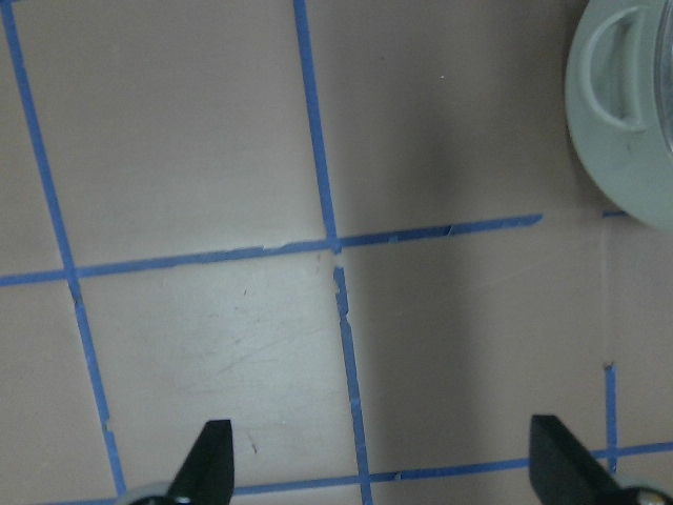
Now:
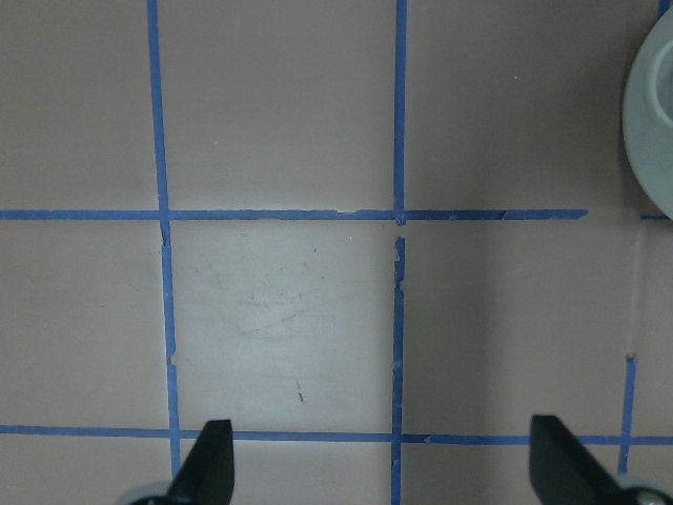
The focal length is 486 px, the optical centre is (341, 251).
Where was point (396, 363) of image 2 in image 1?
[354, 401]
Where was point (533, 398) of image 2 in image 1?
[506, 420]
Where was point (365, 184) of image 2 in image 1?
[290, 213]
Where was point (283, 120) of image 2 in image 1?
[187, 151]
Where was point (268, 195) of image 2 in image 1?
[183, 237]
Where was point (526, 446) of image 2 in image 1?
[503, 471]
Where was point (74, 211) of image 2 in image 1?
out of view
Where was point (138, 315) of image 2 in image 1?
[62, 383]
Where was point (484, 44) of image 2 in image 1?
[404, 38]
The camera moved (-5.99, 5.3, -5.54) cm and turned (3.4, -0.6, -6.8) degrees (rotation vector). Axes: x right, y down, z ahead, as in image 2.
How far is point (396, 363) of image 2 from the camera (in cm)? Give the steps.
In image 1: (354, 401)
Lens distortion: small
Without the rotation = (354, 401) rotated by (-3.4, 0.6, 6.8) degrees = (339, 434)
Parallax in y = 434 - 363 = 71 px
Pixels from centre = 434 - 251 = 183 px
Depth = (focal length * move down - pixels from centre * move ahead) / parallax = (486 * 5.3 - 183 * (-5.54)) / 71 = (2575.8 - (-1013.82)) / 71 = 3589.62 / 71 = 50.6 cm
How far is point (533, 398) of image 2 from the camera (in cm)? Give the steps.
In image 1: (506, 420)
Lens distortion: small
Without the rotation = (506, 420) rotated by (-3.4, 0.6, 6.8) degrees = (492, 473)
Parallax in y = 473 - 398 = 75 px
Pixels from centre = 473 - 251 = 222 px
Depth = (focal length * move down - pixels from centre * move ahead) / parallax = (486 * 5.3 - 222 * (-5.54)) / 75 = (2575.8 - (-1229.88)) / 75 = 3805.68 / 75 = 50.7 cm
